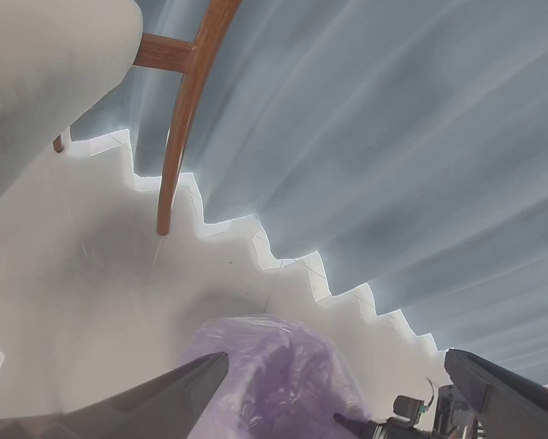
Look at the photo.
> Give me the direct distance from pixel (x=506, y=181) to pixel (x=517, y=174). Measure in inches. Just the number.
0.9
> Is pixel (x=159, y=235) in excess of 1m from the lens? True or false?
False.
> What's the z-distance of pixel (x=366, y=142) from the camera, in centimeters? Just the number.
34.8
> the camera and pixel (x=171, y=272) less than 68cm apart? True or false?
True.
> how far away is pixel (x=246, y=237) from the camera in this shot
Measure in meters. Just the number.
0.615
